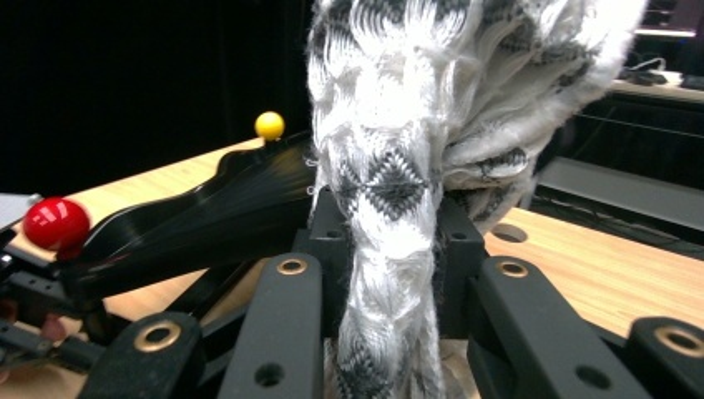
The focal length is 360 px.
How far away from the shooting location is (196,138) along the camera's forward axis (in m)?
1.373

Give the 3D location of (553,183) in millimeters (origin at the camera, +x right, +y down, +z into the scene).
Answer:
(911, -76, 1607)

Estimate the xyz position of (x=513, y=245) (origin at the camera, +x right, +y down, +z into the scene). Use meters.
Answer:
(0.208, 0.057, 0.457)

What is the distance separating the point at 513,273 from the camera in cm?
7.5

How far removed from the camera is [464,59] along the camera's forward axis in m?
0.074

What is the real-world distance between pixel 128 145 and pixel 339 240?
132.3 cm

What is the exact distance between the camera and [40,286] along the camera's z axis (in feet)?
0.810

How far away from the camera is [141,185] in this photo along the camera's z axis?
1.858ft

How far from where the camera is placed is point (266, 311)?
62 millimetres

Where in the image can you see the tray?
[208, 216]

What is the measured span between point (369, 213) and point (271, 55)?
1.581 meters

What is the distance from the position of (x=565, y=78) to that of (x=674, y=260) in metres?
0.520

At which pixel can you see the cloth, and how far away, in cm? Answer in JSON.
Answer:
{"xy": [399, 167], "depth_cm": 7.3}

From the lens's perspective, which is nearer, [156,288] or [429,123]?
[429,123]

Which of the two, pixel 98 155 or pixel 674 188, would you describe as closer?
pixel 98 155

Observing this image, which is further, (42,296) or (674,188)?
(674,188)

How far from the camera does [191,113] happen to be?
52.17 inches

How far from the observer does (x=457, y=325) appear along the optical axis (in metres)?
0.084

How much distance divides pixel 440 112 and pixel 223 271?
34.4 cm
